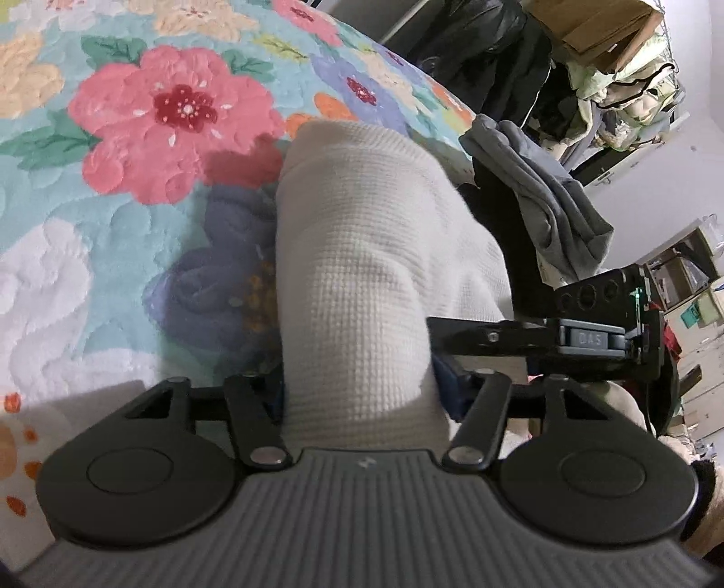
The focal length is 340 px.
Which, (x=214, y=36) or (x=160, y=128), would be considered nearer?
(x=160, y=128)

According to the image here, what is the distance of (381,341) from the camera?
0.113 meters

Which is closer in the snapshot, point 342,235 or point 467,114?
point 342,235

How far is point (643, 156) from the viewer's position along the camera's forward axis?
6.898 ft

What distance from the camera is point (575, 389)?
0.269ft

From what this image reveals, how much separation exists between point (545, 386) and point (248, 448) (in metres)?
0.083

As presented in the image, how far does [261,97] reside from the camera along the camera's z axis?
24.4cm

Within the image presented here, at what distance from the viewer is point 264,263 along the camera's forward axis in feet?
0.588

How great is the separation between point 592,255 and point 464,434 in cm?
31.5

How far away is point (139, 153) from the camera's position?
15.2cm

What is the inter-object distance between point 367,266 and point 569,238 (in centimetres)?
28.1

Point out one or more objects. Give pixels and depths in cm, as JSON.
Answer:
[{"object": "grey garment", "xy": [539, 190], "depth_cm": 32.2}, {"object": "cream knit", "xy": [358, 281], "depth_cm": 12.3}, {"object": "floral quilt", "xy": [136, 149], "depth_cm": 15.1}]

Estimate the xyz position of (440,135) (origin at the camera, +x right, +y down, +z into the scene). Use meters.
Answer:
(0.114, -0.231, 0.497)

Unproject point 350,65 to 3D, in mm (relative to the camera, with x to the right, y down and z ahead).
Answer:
(-27, -307, 415)

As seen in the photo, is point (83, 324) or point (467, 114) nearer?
point (83, 324)

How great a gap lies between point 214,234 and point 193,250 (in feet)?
0.052

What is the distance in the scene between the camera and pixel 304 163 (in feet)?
0.525

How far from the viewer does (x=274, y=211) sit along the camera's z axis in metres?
0.201
